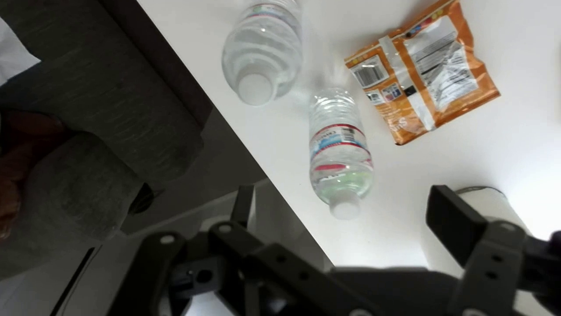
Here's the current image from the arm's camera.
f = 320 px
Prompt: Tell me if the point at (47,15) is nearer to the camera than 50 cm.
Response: no

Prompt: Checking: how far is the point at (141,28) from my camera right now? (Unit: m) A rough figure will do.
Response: 0.89 m

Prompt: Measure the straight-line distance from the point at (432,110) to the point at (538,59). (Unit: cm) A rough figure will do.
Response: 13 cm

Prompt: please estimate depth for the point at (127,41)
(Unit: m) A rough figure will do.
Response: 0.82 m

